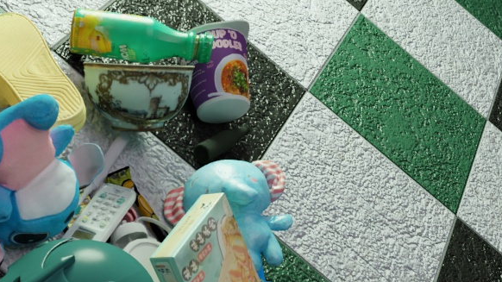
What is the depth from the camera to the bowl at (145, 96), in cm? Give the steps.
Opposite edges: (84, 85), (189, 89)
Real size parallel to the image plane ≈ 14.9 cm
Size in the image = √((189 − 84)² + (89 − 85)²) = 105 px
Focal length ≈ 790 px
Depth = focal length × real size / size in the image = 790 × 14.9 / 105 = 112.1 cm
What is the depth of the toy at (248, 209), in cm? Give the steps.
Opposite edges: (163, 215), (291, 216)
Real size parallel to the image plane ≈ 17.6 cm
Size in the image = √((291 − 163)² + (216 − 215)²) = 128 px
Depth = focal length × real size / size in the image = 790 × 17.6 / 128 = 108.6 cm
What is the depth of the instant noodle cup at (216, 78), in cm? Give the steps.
Opposite edges: (216, 22), (219, 123)
Real size parallel to the image plane ≈ 15.9 cm
Size in the image = √((219 − 216)² + (123 − 22)²) = 101 px
Depth = focal length × real size / size in the image = 790 × 15.9 / 101 = 124.4 cm
